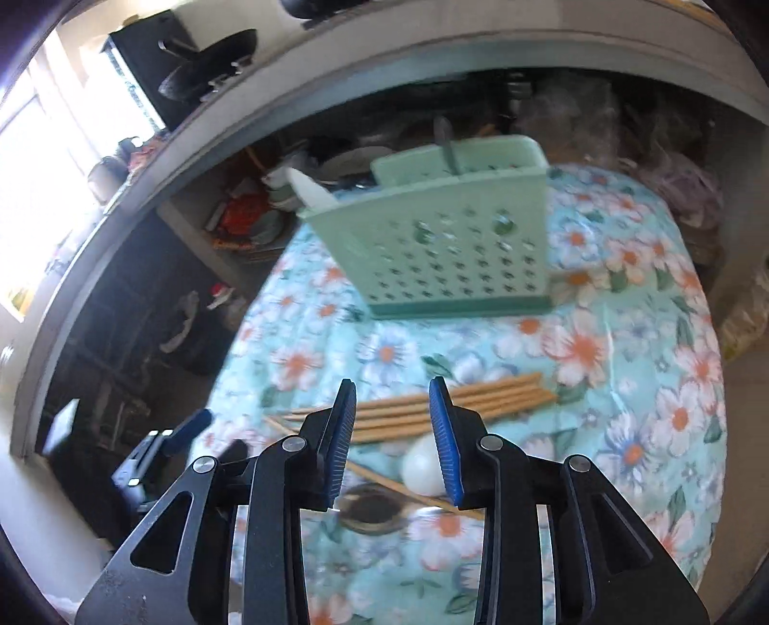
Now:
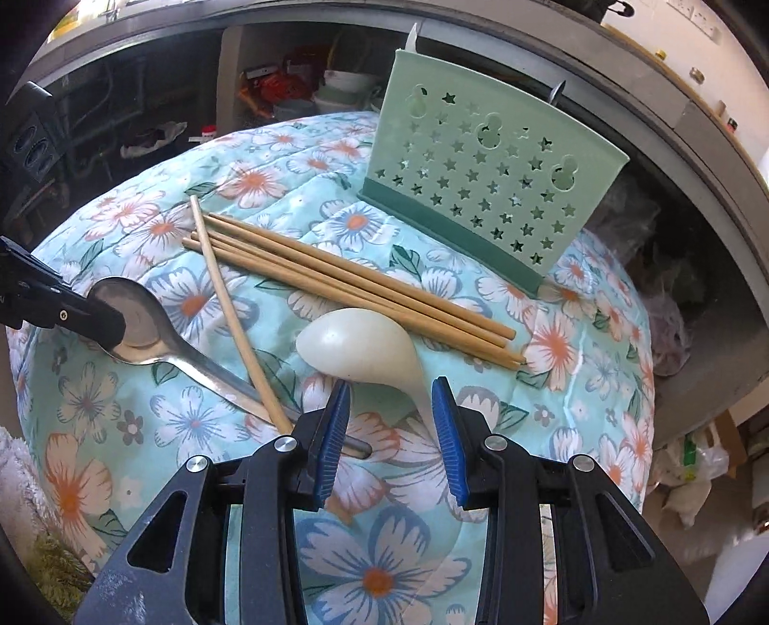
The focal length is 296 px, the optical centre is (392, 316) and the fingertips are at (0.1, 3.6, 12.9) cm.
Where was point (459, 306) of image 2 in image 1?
[491, 381]
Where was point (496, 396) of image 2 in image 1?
[545, 433]
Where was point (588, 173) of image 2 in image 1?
[522, 209]
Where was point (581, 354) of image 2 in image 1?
[610, 334]
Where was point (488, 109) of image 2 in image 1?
[405, 218]
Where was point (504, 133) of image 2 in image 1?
[432, 227]
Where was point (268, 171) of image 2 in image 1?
[300, 347]
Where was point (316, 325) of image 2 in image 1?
[409, 458]
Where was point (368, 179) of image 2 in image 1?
[370, 305]
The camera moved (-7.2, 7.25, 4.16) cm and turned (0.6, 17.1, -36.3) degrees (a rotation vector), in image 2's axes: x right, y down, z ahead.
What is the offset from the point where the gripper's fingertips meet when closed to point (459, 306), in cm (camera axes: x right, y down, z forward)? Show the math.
Same point in image 1: (491, 381)
Lens distortion: small
Without the rotation = (491, 381) rotated by (-0.6, -17.1, 36.3) degrees = (349, 400)
Shift in x = 349 - 459 = -110 px
Pixels from centre = 349 - 392 = -43 px
Depth = (focal length · move right - pixels from centre · move ahead) / shift = (296 · (-7.2) - (-43) · 4.16) / (-110) = (-2131.2 - (-178.88)) / (-110) = -1952.32 / (-110) = 17.7 cm
Right of the camera = (x - centre x) · depth / focal length = (459 - 392) · 17.7 / 296 = 4.0 cm
Down from the camera = (y - centre y) · depth / focal length = (306 - 316) · 17.7 / 296 = -0.6 cm
Offset = (right, down, depth) - fingertips = (4.0, -0.6, 17.7) - (0.1, 3.6, 12.9) = (3.9, -4.2, 4.8) cm
Between the fingers? no
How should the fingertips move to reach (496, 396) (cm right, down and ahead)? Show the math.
Same point in image 1: (545, 433)
Lens distortion: large, but it mostly cancels out here
Without the rotation = (545, 433) rotated by (-0.6, -17.1, 36.3) degrees = (361, 467)
Shift in x = 361 - 496 = -135 px
Pixels from centre = 361 - 392 = -31 px
Depth = (focal length · move right - pixels from centre · move ahead) / shift = (296 · (-7.2) - (-31) · 4.16) / (-135) = (-2131.2 - (-128.96)) / (-135) = -2002.24 / (-135) = 14.8 cm
Right of the camera ≈ 5.5 cm
Down from the camera ≈ 4.3 cm
Offset = (right, down, depth) - fingertips = (5.5, 4.3, 14.8) - (0.1, 3.6, 12.9) = (5.4, 0.7, 1.9) cm
Between the fingers? no
